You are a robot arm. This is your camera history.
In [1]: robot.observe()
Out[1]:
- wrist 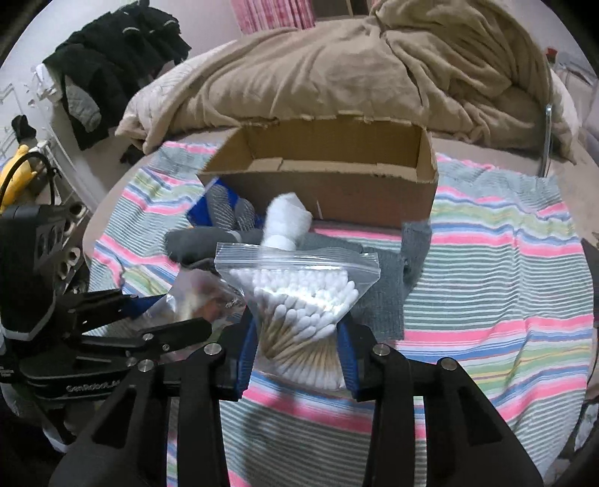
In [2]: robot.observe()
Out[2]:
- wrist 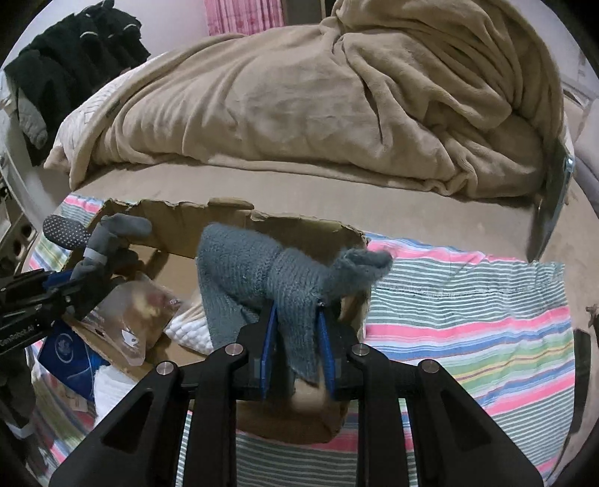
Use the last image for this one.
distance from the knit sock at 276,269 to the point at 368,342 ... 3.6 inches
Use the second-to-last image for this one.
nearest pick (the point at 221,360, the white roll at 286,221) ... the point at 221,360
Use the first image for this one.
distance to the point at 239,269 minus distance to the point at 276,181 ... -3.7 inches
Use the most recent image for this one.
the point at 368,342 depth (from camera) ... 5.8 inches
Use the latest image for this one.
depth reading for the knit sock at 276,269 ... 4.3 inches
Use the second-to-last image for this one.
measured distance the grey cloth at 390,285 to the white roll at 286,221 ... 4.0 inches
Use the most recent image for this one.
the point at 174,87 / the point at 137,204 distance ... 12.4 inches
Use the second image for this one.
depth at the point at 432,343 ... 5.6 inches
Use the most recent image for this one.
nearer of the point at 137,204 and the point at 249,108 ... the point at 137,204
